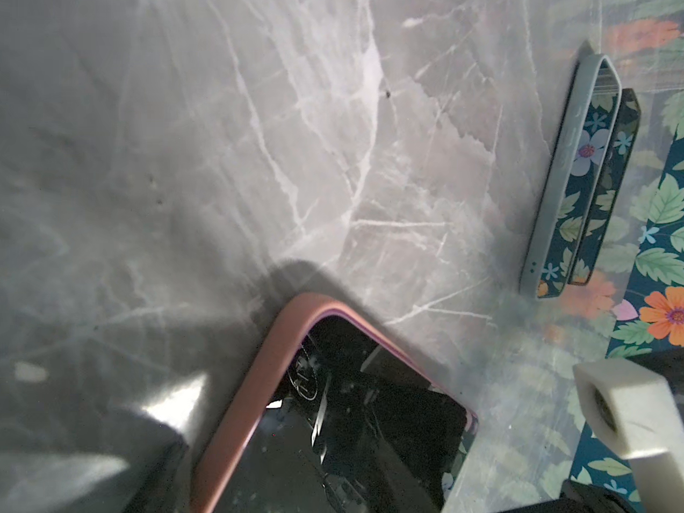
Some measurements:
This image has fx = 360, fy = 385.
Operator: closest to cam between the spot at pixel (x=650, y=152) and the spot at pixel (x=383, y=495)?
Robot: spot at pixel (x=383, y=495)
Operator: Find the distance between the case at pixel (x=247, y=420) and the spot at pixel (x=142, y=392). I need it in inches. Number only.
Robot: 1.1
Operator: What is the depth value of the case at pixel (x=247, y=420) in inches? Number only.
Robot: 3.7
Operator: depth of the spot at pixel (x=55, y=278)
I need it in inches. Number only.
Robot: 2.4
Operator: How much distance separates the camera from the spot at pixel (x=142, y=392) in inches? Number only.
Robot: 3.1
